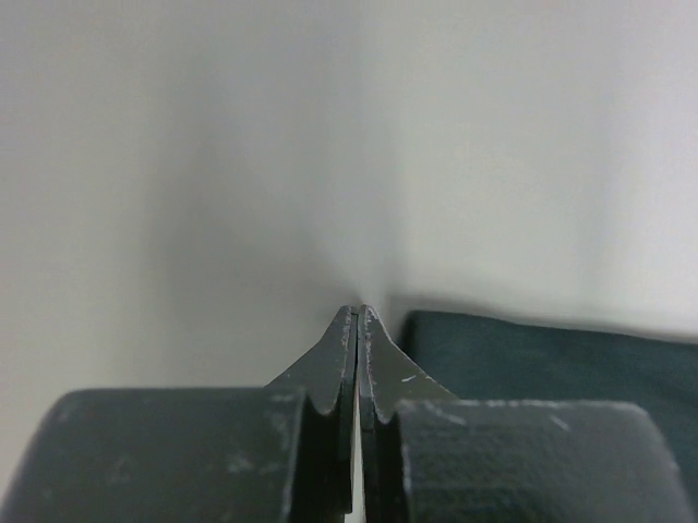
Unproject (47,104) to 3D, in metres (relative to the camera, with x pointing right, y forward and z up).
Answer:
(-0.096, 0.131, 0.049)

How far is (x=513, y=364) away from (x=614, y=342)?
4.2cm

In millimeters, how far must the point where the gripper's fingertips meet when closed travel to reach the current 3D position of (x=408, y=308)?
19

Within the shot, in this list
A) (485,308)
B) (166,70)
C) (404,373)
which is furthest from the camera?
(485,308)

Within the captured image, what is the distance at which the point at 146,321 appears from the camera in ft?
0.46

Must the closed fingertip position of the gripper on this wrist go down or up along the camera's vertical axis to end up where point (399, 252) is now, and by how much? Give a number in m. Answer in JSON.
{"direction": "up", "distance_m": 0.023}

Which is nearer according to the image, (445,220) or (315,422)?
(315,422)

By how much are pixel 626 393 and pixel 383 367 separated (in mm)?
126

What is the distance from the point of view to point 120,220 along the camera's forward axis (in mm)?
137

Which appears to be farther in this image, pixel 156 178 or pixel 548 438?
pixel 156 178

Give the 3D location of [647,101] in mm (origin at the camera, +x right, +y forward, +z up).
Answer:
(109, 156, 60)

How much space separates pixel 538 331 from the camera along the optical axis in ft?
0.52

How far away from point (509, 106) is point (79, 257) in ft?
0.51

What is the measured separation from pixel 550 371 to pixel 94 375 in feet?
0.53

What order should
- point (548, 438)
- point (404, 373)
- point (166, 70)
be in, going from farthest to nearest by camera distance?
point (166, 70) → point (404, 373) → point (548, 438)

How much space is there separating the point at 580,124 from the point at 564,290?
6.1 cm

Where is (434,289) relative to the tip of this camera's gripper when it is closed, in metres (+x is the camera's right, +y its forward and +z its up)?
(0.028, 0.003, 0.009)

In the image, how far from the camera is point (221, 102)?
0.451 feet

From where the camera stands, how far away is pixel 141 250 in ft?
0.46

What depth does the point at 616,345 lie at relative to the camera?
16.1 centimetres

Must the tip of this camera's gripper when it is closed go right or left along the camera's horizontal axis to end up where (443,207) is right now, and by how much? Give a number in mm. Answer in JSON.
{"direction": "right", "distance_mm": 30}

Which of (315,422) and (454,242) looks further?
(454,242)

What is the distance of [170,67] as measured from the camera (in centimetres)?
13.4

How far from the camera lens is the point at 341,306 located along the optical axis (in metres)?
0.14

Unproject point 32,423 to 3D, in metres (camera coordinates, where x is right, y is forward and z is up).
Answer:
(-0.107, 0.140, -0.054)

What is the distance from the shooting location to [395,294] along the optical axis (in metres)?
0.15

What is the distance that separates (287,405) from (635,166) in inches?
6.77
